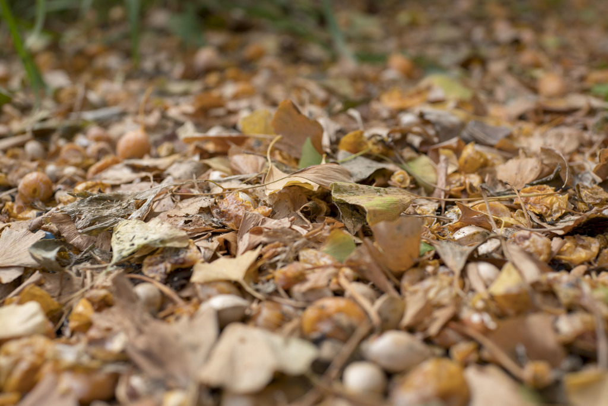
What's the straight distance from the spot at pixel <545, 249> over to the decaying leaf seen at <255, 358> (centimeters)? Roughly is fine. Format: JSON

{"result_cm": 13}

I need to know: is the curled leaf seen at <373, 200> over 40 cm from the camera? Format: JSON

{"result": false}

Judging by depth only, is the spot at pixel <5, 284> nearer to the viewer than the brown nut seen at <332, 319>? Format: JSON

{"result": false}

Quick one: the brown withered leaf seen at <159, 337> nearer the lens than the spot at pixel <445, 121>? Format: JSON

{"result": true}

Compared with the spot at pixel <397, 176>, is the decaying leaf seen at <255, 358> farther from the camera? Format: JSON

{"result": false}

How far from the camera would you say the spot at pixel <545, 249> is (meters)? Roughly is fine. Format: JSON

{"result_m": 0.27}

